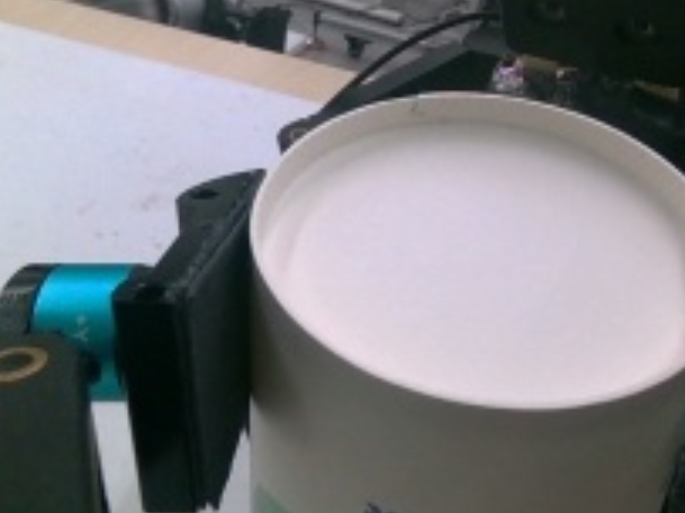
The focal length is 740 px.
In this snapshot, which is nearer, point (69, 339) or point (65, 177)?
point (69, 339)

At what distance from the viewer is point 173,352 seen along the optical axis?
0.076m

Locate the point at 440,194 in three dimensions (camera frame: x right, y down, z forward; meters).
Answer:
(0.012, -0.008, 0.092)

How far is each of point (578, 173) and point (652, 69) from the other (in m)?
0.071

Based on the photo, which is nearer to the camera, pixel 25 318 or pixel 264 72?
pixel 25 318

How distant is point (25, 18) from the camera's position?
0.563 metres

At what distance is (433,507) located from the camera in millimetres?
77

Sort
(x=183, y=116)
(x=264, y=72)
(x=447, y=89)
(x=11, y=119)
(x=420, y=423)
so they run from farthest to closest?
(x=264, y=72) > (x=183, y=116) > (x=11, y=119) > (x=447, y=89) > (x=420, y=423)

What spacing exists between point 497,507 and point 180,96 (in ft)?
1.411

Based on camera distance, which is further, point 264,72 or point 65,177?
point 264,72

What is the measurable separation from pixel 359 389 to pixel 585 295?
28 mm

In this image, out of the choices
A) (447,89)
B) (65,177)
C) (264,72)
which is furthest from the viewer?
(264,72)

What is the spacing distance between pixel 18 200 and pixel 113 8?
1676 mm

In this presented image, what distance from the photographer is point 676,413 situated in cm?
7.6

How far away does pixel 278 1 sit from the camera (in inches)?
103.25

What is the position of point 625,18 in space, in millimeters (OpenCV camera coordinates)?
(57, -48, 141)

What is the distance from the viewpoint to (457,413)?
70mm

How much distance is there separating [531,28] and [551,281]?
9.0 centimetres

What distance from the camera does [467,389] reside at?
73mm

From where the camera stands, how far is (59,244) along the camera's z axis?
331 millimetres

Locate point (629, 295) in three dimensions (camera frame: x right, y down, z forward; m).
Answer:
(0.032, 0.004, 0.080)

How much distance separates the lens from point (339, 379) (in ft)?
0.246

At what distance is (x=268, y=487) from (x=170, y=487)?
0.050 feet
